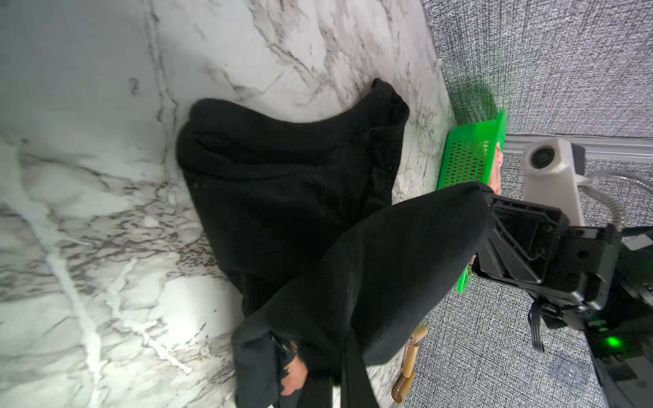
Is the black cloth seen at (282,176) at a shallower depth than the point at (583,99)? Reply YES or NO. YES
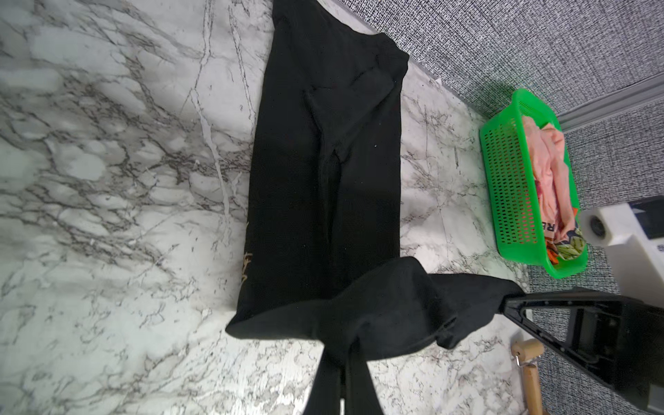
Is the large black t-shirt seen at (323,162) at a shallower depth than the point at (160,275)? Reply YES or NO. NO
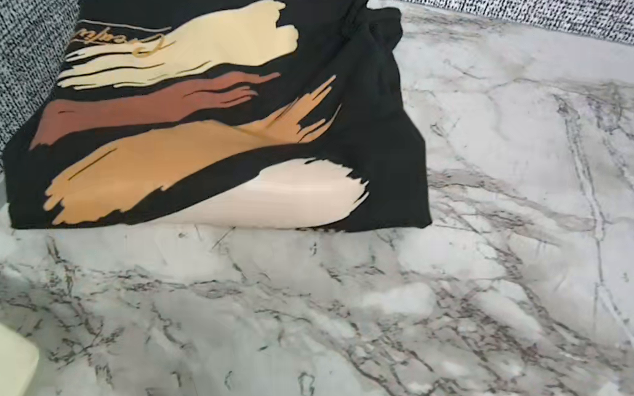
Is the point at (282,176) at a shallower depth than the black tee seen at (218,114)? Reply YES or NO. YES
